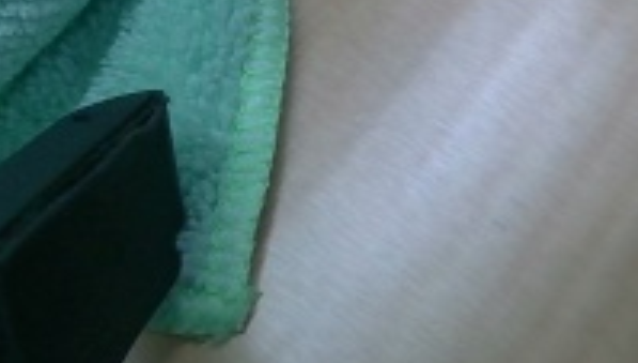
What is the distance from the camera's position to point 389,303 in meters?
0.10

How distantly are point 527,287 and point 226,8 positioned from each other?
2.28 inches

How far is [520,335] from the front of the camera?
92 mm

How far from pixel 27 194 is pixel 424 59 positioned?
0.202ft

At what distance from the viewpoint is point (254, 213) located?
0.10 meters

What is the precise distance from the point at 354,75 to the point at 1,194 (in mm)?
55

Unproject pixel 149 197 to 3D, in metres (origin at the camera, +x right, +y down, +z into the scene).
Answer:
(-0.019, 0.002, 0.086)

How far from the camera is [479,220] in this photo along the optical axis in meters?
0.10

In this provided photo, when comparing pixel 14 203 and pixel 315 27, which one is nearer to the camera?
pixel 14 203

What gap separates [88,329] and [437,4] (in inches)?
2.79

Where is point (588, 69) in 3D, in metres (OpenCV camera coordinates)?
(0.043, -0.018, 0.104)

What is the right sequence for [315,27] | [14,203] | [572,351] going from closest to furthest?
[14,203], [572,351], [315,27]

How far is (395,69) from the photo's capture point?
0.11 m

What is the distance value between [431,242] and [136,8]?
0.05 m

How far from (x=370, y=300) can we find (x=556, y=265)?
2.6 cm

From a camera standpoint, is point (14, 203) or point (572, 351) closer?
point (14, 203)

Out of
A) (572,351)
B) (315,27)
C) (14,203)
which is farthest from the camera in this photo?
(315,27)

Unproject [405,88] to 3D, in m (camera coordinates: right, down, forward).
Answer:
(0.014, -0.015, 0.108)

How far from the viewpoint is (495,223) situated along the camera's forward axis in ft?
0.32

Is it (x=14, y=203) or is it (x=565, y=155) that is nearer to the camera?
(x=14, y=203)

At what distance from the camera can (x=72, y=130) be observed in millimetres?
84

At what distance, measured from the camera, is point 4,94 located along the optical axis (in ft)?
0.34

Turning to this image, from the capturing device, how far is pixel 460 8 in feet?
0.37
